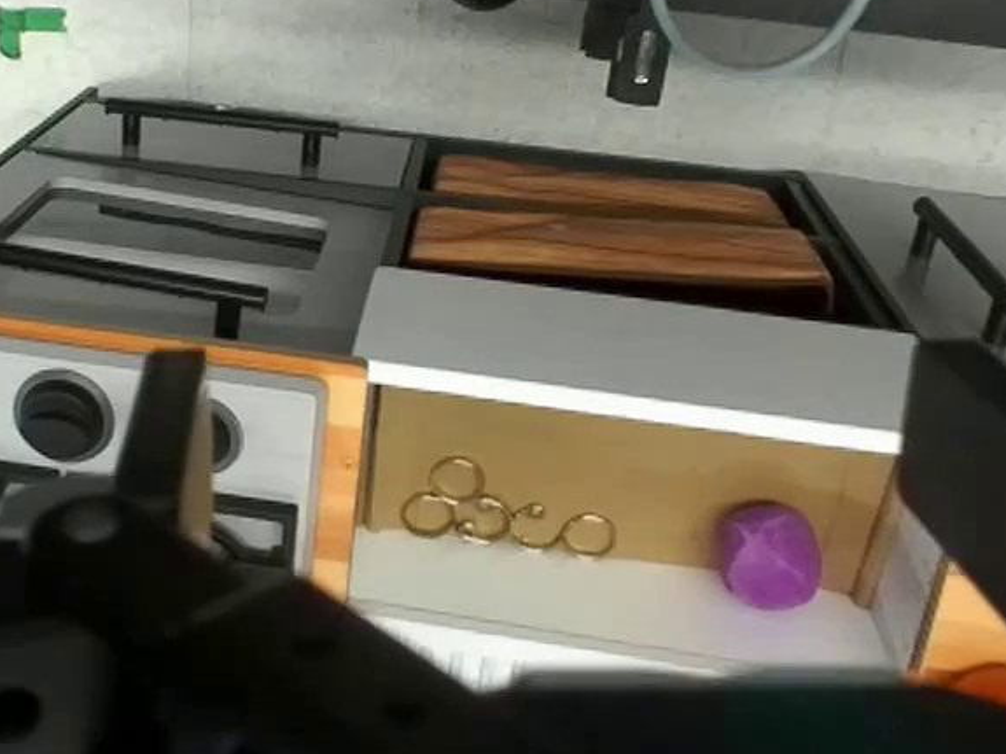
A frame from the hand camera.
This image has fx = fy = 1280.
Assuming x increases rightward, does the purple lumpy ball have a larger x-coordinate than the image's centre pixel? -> Yes.
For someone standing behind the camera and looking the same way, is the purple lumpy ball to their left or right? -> Right.
